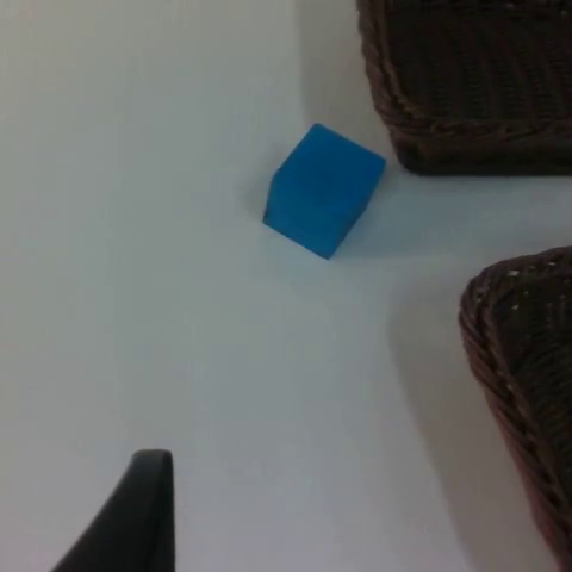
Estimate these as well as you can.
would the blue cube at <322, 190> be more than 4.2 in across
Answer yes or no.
No.
